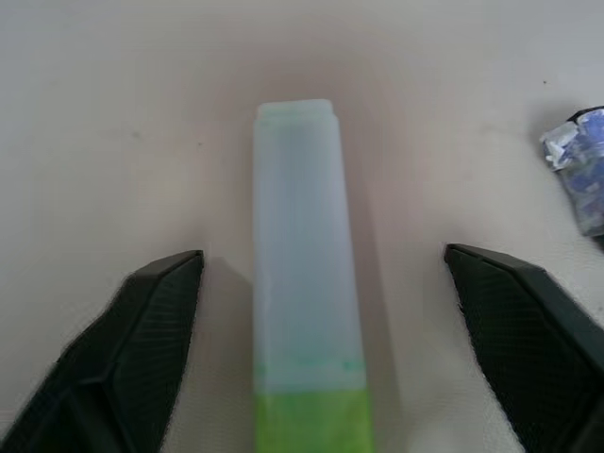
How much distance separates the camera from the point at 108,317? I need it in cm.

6.4 cm

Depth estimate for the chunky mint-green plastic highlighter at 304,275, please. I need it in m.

0.082 m

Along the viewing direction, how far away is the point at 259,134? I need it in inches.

3.8 in

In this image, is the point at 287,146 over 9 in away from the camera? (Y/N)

N

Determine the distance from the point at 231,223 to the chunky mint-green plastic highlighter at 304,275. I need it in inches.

1.2 in

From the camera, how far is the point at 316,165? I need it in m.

0.092 m

